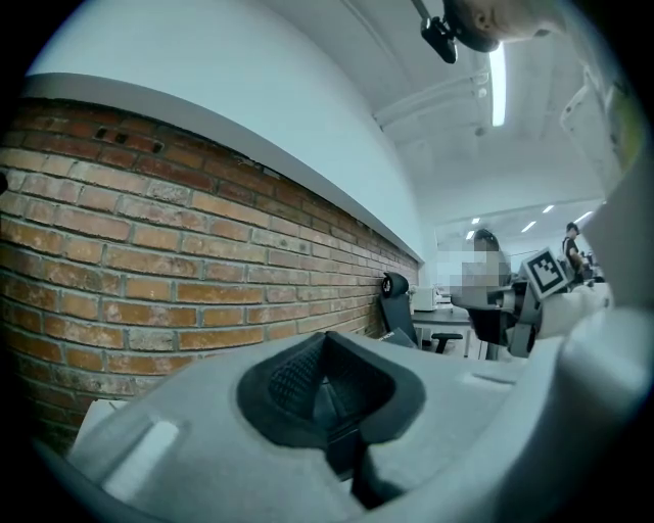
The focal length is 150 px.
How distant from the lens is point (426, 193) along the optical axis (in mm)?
2450

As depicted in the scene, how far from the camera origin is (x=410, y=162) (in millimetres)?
2244

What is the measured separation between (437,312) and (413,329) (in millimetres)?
590

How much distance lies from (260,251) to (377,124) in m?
1.878

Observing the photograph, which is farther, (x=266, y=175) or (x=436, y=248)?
(x=436, y=248)

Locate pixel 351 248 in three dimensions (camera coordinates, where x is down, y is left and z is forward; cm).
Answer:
(-5.7, -13.2, 83.3)

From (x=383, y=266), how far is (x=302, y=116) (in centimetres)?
107.6

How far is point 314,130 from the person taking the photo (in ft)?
1.581

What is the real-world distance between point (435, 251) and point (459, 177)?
4.831 feet

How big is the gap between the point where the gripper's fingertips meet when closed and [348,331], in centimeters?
70.8

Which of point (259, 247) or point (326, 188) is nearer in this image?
point (259, 247)

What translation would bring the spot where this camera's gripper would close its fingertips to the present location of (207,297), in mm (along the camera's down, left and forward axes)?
(42, 300, 209)

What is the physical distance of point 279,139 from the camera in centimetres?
36.0

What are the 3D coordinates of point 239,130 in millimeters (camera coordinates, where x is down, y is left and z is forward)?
(-324, 218, 288)

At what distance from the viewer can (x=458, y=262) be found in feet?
8.842

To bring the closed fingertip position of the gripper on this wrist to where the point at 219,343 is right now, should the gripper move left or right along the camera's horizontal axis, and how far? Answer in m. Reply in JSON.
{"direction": "left", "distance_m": 0.283}

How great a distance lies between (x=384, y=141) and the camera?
4.472 feet

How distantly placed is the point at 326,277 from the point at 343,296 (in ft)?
0.514

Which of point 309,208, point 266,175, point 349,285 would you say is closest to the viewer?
point 266,175

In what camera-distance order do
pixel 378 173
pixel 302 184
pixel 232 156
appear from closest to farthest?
pixel 232 156 → pixel 302 184 → pixel 378 173

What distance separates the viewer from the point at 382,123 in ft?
4.333

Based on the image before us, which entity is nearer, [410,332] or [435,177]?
[410,332]

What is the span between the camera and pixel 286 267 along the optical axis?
0.512m

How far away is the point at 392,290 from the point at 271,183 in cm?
87.8

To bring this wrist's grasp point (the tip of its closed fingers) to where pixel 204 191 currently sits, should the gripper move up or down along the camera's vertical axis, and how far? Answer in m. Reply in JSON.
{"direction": "up", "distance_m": 0.234}

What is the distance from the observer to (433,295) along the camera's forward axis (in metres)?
1.441

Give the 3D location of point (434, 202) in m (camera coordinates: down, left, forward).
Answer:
(-1.012, -1.932, 2.347)
